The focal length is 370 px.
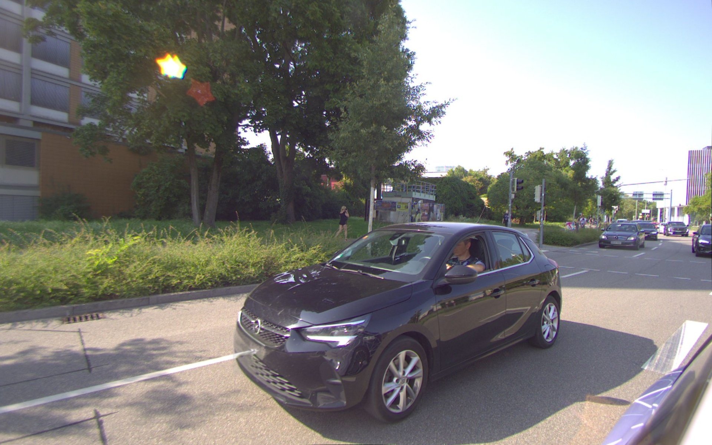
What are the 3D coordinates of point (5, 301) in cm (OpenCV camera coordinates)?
(-487, 113, 519)

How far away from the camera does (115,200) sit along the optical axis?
22431mm

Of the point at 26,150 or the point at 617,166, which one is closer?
the point at 26,150

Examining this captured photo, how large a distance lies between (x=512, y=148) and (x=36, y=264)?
208ft

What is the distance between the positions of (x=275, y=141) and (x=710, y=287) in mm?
19873

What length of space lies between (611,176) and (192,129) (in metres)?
33.9

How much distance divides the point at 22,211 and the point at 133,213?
515 centimetres

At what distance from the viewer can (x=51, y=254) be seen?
6.12m

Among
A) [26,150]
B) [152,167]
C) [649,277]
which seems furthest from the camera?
[152,167]

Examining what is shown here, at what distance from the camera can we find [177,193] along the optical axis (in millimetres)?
22809

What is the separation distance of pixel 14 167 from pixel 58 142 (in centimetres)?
228

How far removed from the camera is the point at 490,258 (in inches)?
161

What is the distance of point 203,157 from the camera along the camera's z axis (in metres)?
27.5

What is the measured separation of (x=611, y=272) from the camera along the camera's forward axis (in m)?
10.5

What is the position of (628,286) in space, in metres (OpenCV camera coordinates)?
(6.28, 1.48, 8.33)

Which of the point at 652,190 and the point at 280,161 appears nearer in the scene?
the point at 280,161

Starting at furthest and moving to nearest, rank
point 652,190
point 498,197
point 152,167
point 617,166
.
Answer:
point 652,190
point 498,197
point 617,166
point 152,167

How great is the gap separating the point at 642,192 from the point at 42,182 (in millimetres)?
95485

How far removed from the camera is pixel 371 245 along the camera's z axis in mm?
4381

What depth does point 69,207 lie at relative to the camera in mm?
18986

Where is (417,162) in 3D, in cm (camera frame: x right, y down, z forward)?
(186, -149, 1028)

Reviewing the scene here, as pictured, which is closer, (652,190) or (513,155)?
(513,155)

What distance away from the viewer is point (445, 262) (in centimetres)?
467
